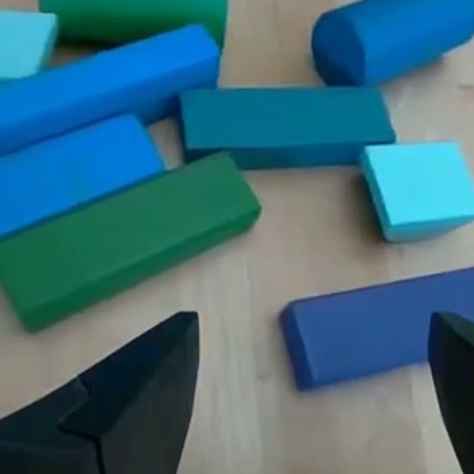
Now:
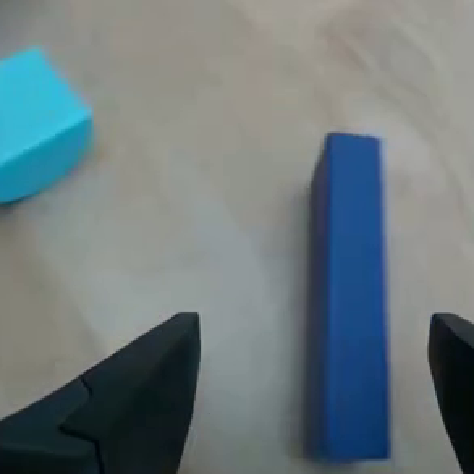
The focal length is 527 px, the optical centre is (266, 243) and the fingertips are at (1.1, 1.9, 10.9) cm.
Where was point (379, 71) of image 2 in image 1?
out of view
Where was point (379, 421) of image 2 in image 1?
out of view
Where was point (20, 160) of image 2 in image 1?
[426, 224]
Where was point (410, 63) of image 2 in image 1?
out of view
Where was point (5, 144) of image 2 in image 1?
[423, 208]
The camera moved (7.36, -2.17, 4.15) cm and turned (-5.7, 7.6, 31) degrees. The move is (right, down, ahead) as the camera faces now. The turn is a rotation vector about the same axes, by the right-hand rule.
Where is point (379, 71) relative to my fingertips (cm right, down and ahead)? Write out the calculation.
In image 1: out of view, so can't triangulate
Depth by eye ≈ 17.0 cm
Right of the camera = (x − centre x) × depth / focal length = (379 − 266) × 17.0 / 527 = 3.6 cm
Down from the camera = (y − centre y) × depth / focal length = (71 − 243) × 17.0 / 527 = -5.5 cm
From the fingertips = (right, down, depth) − fingertips = (3.6, -5.5, 17.0) − (1.1, 1.9, 10.9) = (2.5, -7.4, 6.1) cm
Between the fingers? no
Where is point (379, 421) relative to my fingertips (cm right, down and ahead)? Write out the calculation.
In image 1: out of view, so can't triangulate
Depth by eye ≈ 10.5 cm
Right of the camera = (x − centre x) × depth / focal length = (379 − 266) × 10.5 / 527 = 2.3 cm
Down from the camera = (y − centre y) × depth / focal length = (421 − 243) × 10.5 / 527 = 3.5 cm
From the fingertips = (right, down, depth) − fingertips = (2.3, 3.5, 10.5) − (1.1, 1.9, 10.9) = (1.2, 1.6, -0.4) cm
Between the fingers? maybe
